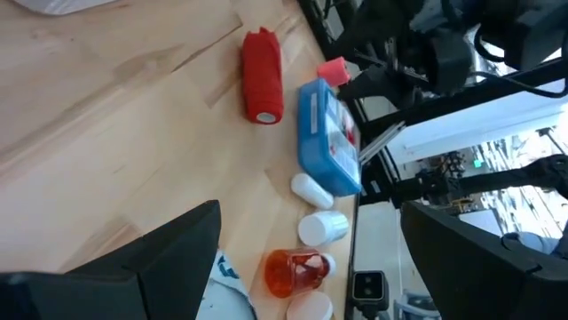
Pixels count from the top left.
1. Viewing this photo on a small screen that starts at the top and scrolls down, which of the white bottle at column 306, row 188 or the orange pill bottle at column 298, row 267 comes into view first?
the white bottle
2. Taking image rows numbered from the bottom, is the row of the white cap at column 311, row 307 minus the row of the white bottle at column 306, row 188 positive or negative?
negative
